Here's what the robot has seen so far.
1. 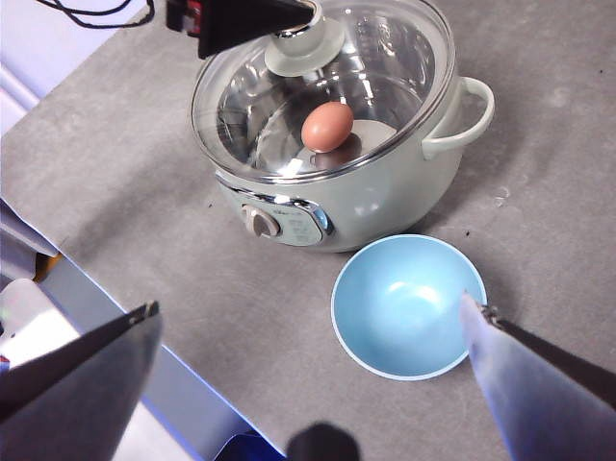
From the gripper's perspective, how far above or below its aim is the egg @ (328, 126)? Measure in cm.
1.4 cm up

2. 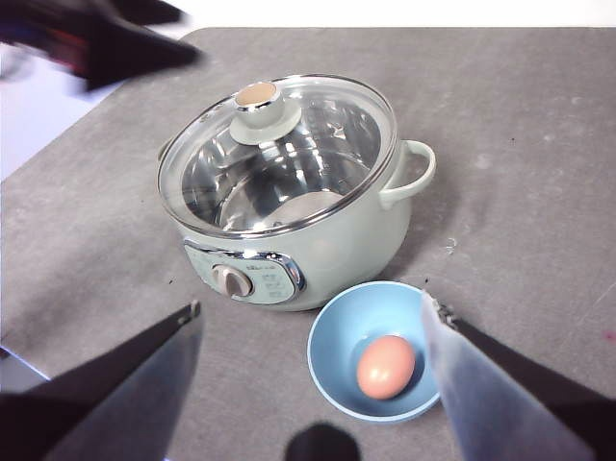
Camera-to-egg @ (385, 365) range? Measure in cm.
about 35.4 cm

